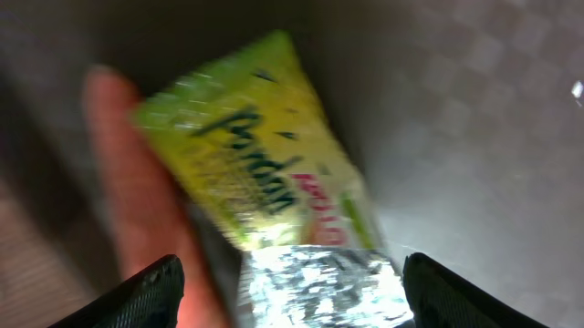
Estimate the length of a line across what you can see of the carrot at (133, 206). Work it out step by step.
True size ≈ 2.3 cm
Edge pixels: (111, 215), (174, 192)
Apparent size = √((174 - 111)² + (215 - 192)²) = 67 px
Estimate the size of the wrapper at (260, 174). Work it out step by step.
True size ≈ 7.1 cm
Edge pixels: (204, 65), (296, 243)
Apparent size = √((296 - 204)² + (243 - 65)²) = 200 px
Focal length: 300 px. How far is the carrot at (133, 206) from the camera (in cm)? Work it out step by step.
Depth = focal length · true size / apparent size = 300 · 2.3 / 67 = 10.3 cm
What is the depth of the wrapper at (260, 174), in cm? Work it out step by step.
Depth = focal length · true size / apparent size = 300 · 7.1 / 200 = 10.7 cm
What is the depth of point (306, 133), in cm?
10.5
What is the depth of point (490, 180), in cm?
12.2
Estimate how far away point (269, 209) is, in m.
0.109
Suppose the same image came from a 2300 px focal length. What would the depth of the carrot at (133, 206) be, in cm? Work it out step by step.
Depth = focal length · true size / apparent size = 2300 · 2.3 / 67 = 79.0 cm
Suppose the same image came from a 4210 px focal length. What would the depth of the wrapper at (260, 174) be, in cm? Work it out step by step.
Depth = focal length · true size / apparent size = 4210 · 7.1 / 200 = 149.5 cm
